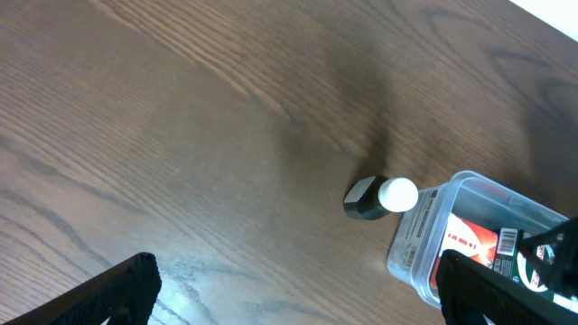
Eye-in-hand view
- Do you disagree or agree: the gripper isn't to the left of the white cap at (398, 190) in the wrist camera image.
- disagree
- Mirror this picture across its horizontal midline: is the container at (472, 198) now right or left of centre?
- right
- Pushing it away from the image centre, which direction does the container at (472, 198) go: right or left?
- right
